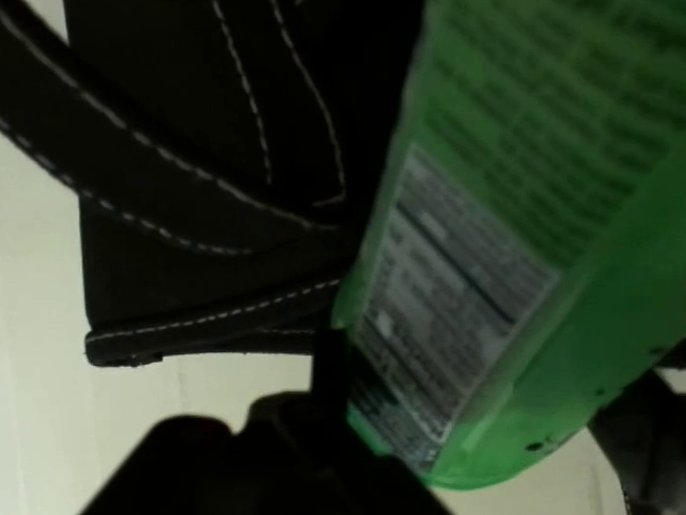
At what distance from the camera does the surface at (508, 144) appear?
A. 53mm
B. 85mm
B.
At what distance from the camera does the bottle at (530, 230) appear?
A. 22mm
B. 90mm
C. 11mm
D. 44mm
B.
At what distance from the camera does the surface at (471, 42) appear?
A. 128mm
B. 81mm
B.
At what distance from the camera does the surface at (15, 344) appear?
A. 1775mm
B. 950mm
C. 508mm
C.
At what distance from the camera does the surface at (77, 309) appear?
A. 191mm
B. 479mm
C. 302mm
B.
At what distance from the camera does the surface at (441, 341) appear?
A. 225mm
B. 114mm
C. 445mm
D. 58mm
B.
